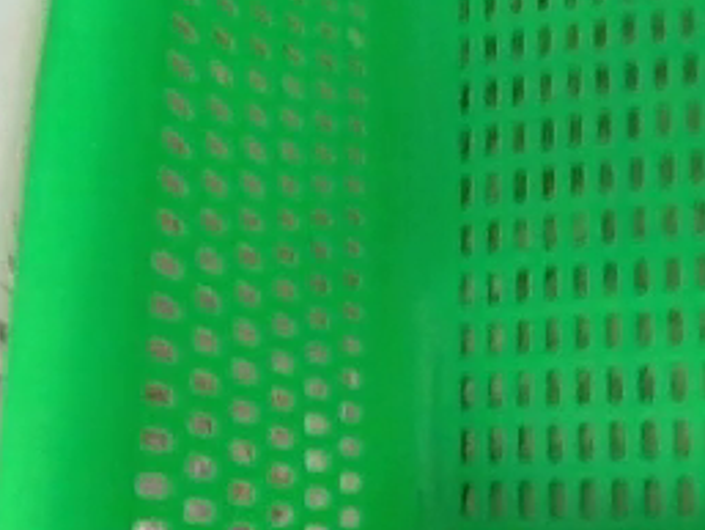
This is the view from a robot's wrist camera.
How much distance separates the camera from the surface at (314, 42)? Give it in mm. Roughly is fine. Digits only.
233
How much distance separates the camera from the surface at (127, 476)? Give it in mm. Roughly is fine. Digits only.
167
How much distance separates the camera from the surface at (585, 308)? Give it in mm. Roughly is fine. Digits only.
231
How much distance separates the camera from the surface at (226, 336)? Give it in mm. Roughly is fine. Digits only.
195
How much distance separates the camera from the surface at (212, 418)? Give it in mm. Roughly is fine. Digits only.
188
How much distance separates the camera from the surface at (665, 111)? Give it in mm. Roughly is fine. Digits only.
238
